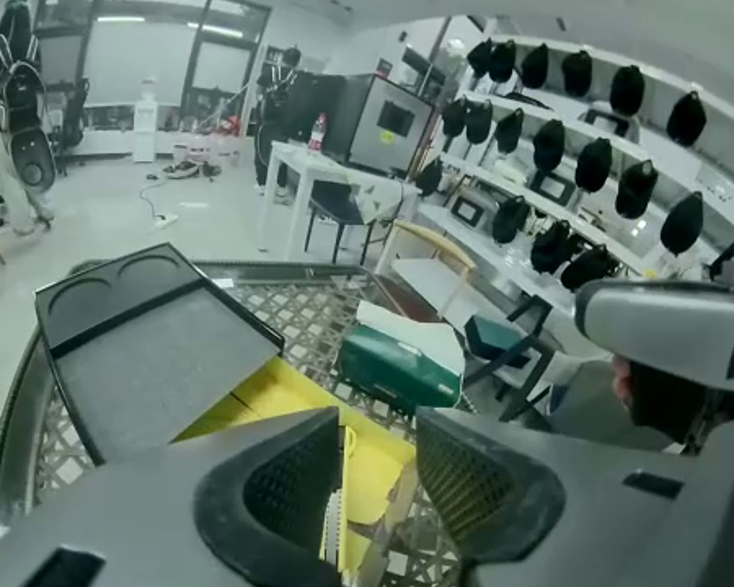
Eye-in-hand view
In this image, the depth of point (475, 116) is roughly 1.122 meters.
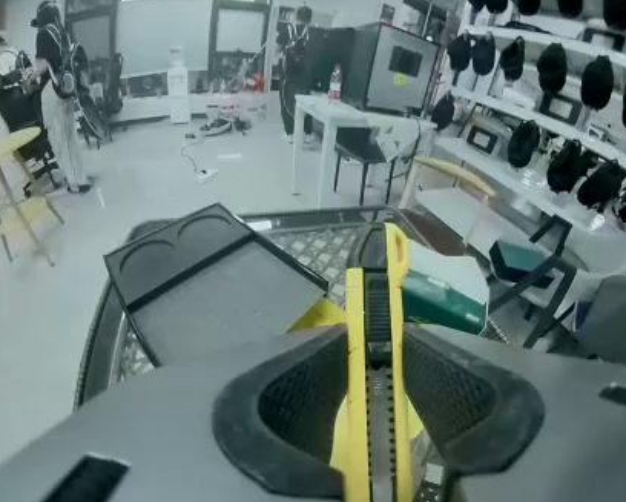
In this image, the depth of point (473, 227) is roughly 0.812 meters.
